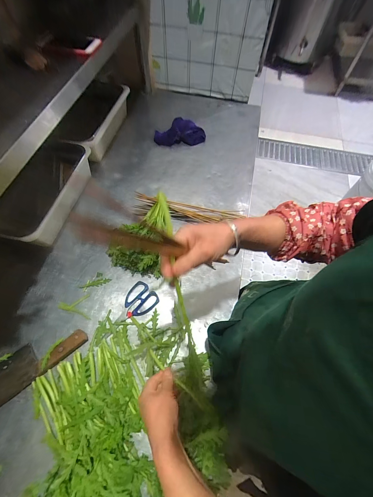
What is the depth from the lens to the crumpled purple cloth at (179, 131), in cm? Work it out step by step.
Edges: (153, 136), (205, 134)
Actual span parallel to the image plane ≈ 20.0 cm
Apparent span = √((205 - 153)² + (136 - 134)²) = 52 px
Focal length ≈ 220 px
Depth = focal length × actual span / apparent span = 220 × 20.0 / 52 = 84.6 cm
